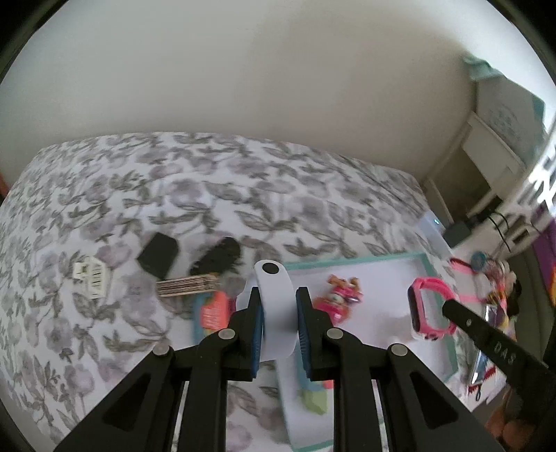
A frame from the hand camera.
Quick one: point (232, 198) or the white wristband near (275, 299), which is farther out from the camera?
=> Point (232, 198) is the more distant one.
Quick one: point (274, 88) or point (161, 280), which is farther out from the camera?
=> Point (274, 88) is the more distant one.
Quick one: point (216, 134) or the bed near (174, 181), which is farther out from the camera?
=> Point (216, 134) is the more distant one.
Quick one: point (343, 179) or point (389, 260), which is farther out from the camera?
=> Point (343, 179) is the more distant one.
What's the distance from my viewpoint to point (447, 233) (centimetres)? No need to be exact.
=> 34 centimetres or so.
